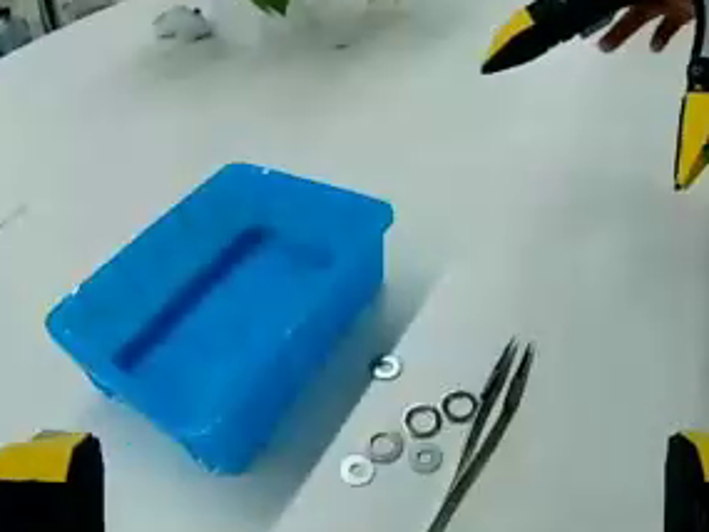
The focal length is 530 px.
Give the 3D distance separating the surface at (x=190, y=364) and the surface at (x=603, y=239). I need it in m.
0.277 metres
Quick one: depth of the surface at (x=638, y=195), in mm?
368 millimetres
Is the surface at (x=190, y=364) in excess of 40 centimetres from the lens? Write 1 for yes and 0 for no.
0
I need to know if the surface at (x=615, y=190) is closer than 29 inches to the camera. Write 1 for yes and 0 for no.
1
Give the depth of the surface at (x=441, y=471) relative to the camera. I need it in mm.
228 millimetres
